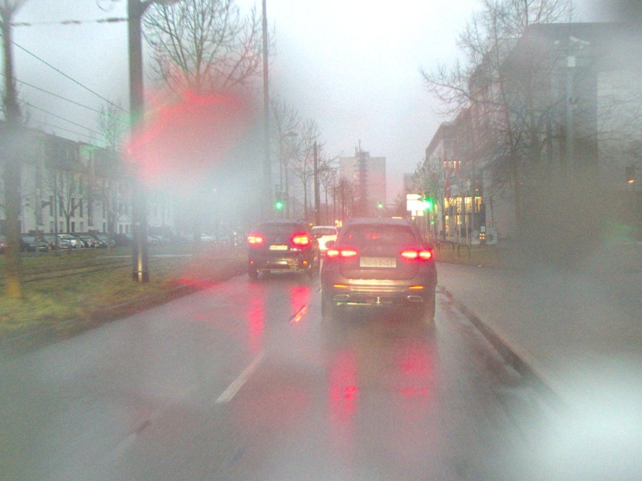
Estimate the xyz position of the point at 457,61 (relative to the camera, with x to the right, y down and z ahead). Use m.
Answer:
(5.04, -6.32, 30.62)

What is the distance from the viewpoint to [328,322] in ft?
41.8

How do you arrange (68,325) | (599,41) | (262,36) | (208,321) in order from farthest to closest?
(599,41), (262,36), (208,321), (68,325)

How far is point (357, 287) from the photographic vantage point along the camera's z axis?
12670mm

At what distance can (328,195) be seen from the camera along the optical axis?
12.7m

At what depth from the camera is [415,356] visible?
493 inches

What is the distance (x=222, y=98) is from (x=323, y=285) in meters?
15.6

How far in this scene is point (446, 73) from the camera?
1216 inches

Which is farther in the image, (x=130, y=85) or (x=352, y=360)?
(x=130, y=85)

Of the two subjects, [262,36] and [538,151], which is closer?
[262,36]

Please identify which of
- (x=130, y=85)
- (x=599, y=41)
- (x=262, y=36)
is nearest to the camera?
(x=130, y=85)

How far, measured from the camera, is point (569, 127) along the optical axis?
27.8m

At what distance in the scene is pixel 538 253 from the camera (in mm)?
30876

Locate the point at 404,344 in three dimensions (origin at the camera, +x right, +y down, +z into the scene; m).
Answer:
(1.25, 1.50, 12.59)

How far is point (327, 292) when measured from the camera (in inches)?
500

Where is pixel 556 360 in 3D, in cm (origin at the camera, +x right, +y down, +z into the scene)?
(258, 126, 905)

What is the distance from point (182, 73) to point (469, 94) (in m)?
10.5

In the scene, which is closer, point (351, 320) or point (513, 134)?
point (351, 320)

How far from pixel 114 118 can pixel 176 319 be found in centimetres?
4186

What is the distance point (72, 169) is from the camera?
3174 inches

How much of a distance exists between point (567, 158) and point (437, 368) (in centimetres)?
1723

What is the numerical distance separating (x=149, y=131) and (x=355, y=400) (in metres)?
9.16

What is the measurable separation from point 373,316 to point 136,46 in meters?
9.60
